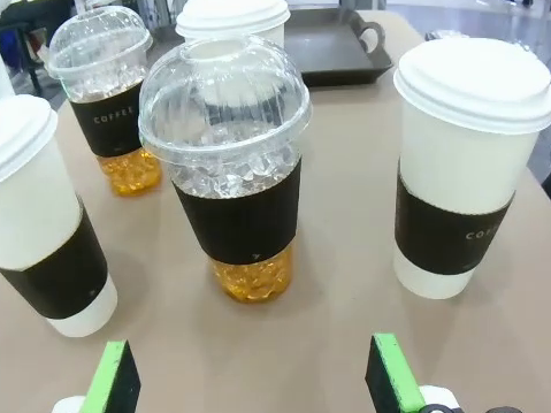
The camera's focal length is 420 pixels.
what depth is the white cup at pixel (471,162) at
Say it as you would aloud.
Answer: nineteen centimetres
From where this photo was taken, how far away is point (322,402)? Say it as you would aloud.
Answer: twenty-four centimetres
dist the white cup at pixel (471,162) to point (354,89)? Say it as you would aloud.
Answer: thirty-six centimetres
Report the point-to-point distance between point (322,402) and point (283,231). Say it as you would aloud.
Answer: eleven centimetres
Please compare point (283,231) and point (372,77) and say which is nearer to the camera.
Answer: point (283,231)
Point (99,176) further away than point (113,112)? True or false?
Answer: true
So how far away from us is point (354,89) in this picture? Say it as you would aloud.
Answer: fifty-three centimetres
